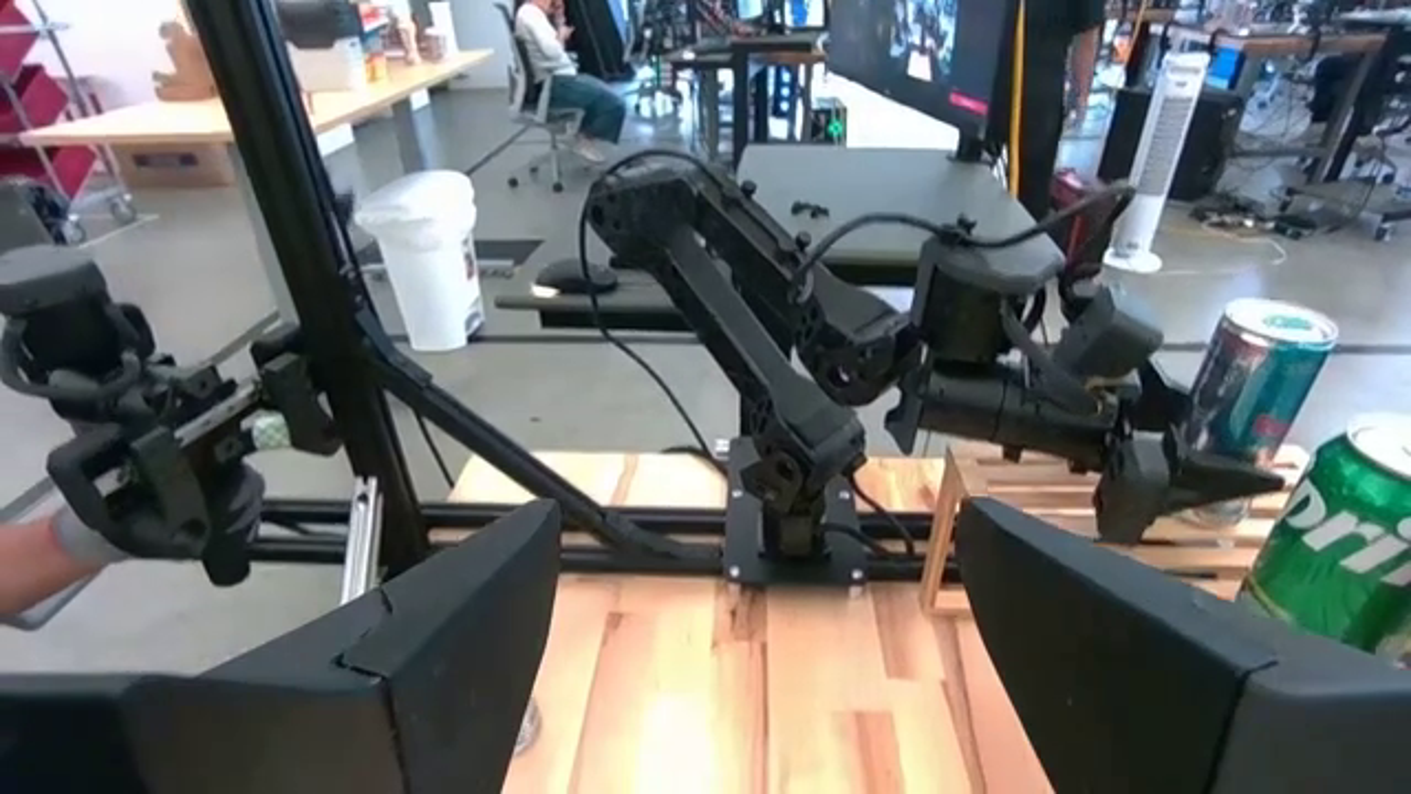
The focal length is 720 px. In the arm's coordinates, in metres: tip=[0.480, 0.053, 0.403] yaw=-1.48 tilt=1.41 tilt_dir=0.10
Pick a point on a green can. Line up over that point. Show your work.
Green can: at (1330, 576)
Spot straight below the gripper: below the picture
Gap right in the picture ~ 0.277 m
Gap up in the picture ~ 0.159 m
Picture right, in the arm's axes = (cos(yaw), sin(yaw)) = (cos(-1.48), sin(-1.48)) = (0.091, -0.996)
Picture up, in the arm's axes = (-sin(yaw), cos(yaw)) = (0.996, 0.091)
Move = gap right * picture right + gap up * picture up = 0.277 * (0.091, -0.996) + 0.159 * (0.996, 0.091) = (0.184, -0.261) m
New position = tip + move = (0.480, 0.053) + (0.184, -0.261) = (0.664, -0.208) m
Distance to move = sqrt(0.184**2 + (-0.261)**2) = 0.319 m
Already lined up (within 0.02 m)? 0.319 >= 0.02, so no
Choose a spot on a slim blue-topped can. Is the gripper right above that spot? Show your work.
Slim blue-topped can: at (1271, 340)
Spot straight below the gripper: below the picture
Gap right in the picture ~ 0.293 m
Gap up in the picture ~ 0.261 m
Picture right, in the arm's axes = (cos(yaw), sin(yaw)) = (cos(-1.48), sin(-1.48)) = (0.091, -0.996)
Picture up, in the arm's axes = (-sin(yaw), cos(yaw)) = (0.996, 0.091)
Move = gap right * picture right + gap up * picture up = 0.293 * (0.091, -0.996) + 0.261 * (0.996, 0.091) = (0.287, -0.268) m
New position = tip + move = (0.480, 0.053) + (0.287, -0.268) = (0.767, -0.215) m
Distance to move = sqrt(0.287**2 + (-0.268)**2) = 0.393 m
Lined up (within 0.02 m)? 0.393 >= 0.02, so no
